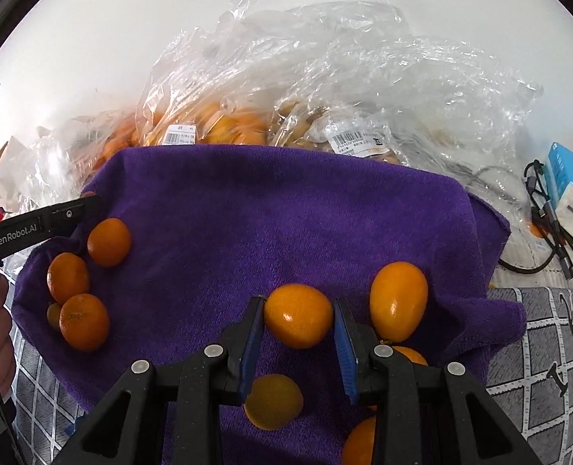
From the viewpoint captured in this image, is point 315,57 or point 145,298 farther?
point 315,57

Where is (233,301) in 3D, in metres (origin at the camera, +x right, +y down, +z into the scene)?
(-0.032, 0.041, 0.140)

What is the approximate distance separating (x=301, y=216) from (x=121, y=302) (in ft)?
0.482

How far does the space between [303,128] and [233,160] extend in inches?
2.48

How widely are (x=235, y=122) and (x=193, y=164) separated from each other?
6.5 cm

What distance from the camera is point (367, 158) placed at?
0.533 ft

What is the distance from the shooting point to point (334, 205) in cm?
17.3

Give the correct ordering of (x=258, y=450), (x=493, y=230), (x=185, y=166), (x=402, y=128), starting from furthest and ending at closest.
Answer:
(x=185, y=166)
(x=402, y=128)
(x=493, y=230)
(x=258, y=450)

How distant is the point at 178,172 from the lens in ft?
0.670

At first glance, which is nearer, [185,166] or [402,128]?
[402,128]

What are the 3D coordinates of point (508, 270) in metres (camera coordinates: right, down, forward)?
(0.172, 0.027, 0.131)

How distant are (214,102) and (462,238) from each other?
0.872ft

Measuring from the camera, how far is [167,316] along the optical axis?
5.38 inches

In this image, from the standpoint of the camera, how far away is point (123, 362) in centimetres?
11.7

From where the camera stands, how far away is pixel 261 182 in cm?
18.7

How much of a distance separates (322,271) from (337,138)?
0.353 ft

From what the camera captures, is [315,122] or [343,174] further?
[315,122]

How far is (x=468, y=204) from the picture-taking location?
130 millimetres

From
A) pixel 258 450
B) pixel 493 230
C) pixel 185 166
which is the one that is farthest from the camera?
pixel 185 166

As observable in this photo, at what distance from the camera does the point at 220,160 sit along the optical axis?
190 mm

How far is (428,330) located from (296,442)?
3.55 inches

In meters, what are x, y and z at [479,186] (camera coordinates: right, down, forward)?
(0.180, -0.046, 0.177)

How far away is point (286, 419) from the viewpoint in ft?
0.277
